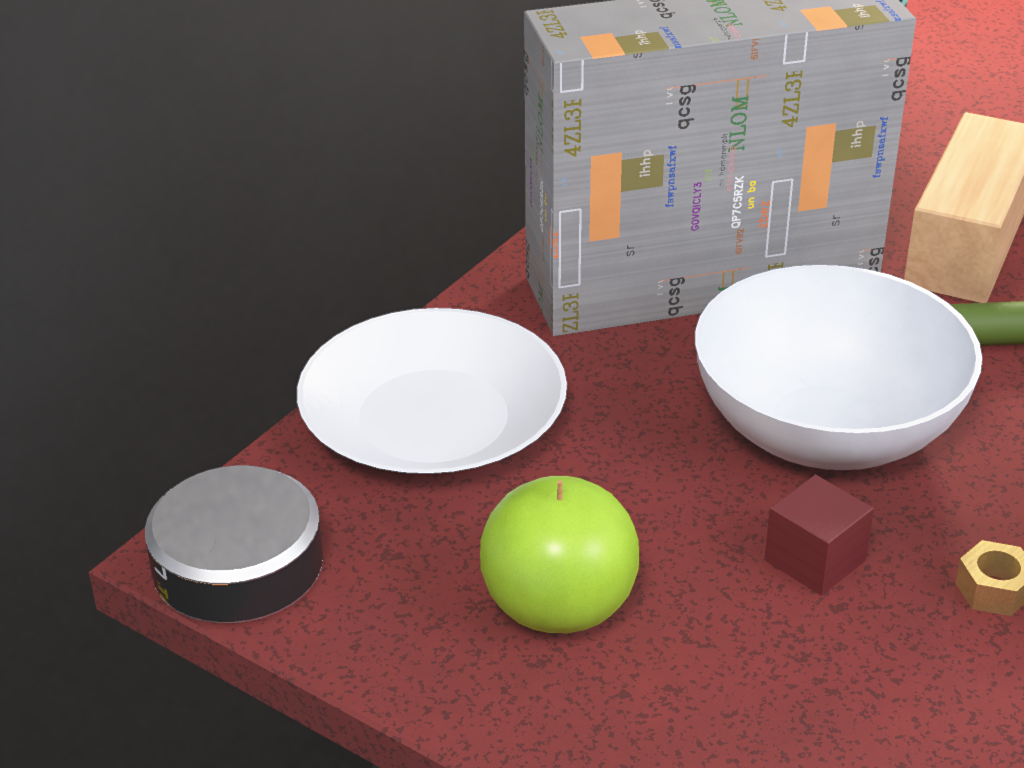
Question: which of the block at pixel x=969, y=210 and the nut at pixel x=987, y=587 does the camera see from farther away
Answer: The block

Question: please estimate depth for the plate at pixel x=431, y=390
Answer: Around 98.8 centimetres

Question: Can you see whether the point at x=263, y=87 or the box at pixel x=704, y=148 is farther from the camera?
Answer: The point at x=263, y=87

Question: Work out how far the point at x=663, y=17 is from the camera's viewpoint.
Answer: Around 96.6 centimetres

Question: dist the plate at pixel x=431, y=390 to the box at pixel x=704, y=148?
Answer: Around 20.4 centimetres

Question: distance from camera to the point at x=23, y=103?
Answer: Around 112.4 centimetres

